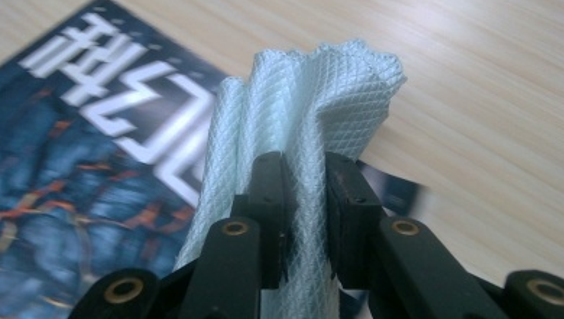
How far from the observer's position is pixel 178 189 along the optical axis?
0.381 ft

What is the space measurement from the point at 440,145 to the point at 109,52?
6.04 inches

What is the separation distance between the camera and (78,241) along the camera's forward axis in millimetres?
108

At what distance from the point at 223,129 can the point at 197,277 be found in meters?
0.055

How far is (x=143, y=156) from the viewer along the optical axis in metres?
0.121

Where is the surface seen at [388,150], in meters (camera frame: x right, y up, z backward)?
(0.045, 0.004, -0.135)

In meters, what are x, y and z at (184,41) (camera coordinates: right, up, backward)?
(-0.049, 0.060, -0.157)

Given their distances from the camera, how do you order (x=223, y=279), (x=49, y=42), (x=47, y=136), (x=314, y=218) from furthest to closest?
(x=49, y=42) → (x=47, y=136) → (x=314, y=218) → (x=223, y=279)

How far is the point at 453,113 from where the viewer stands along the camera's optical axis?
5.63 inches

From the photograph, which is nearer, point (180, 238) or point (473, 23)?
point (180, 238)

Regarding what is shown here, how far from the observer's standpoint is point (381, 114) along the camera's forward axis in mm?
99

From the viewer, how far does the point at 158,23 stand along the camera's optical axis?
0.161m

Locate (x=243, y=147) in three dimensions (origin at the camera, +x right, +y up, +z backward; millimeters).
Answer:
(-12, 4, -98)

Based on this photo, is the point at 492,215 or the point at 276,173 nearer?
the point at 276,173

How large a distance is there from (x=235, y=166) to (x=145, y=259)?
1.82 inches

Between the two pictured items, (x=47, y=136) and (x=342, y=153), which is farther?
(x=47, y=136)

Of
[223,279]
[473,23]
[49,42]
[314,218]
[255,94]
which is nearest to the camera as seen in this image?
[223,279]

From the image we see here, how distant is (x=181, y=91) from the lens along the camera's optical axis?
0.133 meters

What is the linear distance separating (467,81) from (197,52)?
0.429 ft

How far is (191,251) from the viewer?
3.62 inches

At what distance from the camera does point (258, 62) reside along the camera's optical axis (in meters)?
0.109

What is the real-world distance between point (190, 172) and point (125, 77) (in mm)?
56

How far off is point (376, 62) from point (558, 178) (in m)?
0.097
